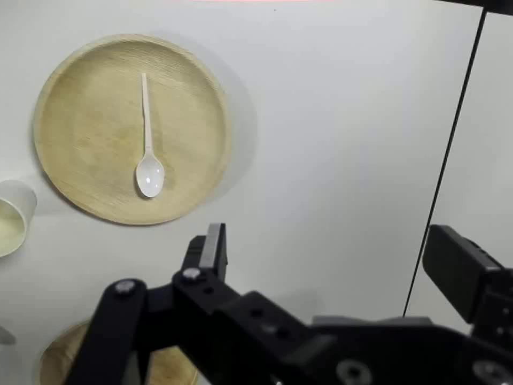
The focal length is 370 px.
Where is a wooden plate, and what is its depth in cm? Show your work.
Location: (87, 114)
Endpoints: (33, 129), (230, 129)
Size in pixels = 230 - 33 = 197 px
Real size ≈ 24.2 cm
Depth = focal length * real size / size in pixels = 370 * 24.2 / 197 = 45.5 cm
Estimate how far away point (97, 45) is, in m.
0.430
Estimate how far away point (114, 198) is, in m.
0.516
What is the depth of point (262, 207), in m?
0.588
